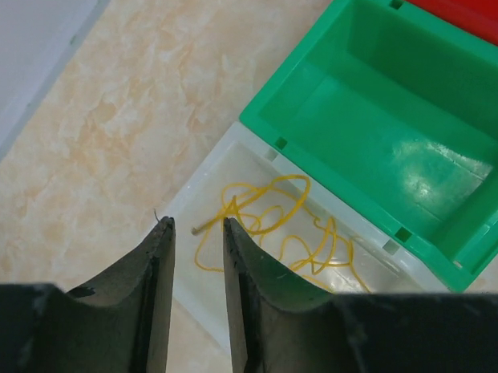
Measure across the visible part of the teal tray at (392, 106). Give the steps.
Actual span: about 12.1 cm
Edge pixels: (352, 207), (484, 41)
Span in the image = sqrt((484 - 352)^2 + (207 - 41)^2) = 212 px
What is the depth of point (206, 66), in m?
0.338
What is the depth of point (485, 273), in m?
0.245
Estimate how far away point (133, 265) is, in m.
0.092
